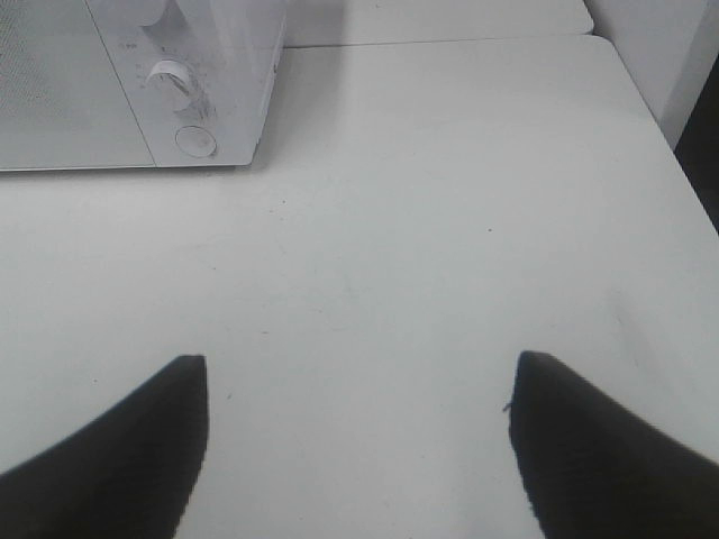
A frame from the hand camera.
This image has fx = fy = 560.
How deep is the boxy white microwave oven relative to the fingertips, in the gripper's pointing direction?
(a) 393 mm
(b) 121 mm
(c) 179 mm
(d) 265 mm
a
You're looking through the wrist camera. How would you move to aim straight at the boxy white microwave oven?
(a) left by 196 mm, down by 32 mm
(b) right by 196 mm, up by 32 mm
(c) right by 196 mm, down by 32 mm
(d) left by 196 mm, up by 32 mm
d
left or right for the round button at (196,140)
(a) right
(b) left
b
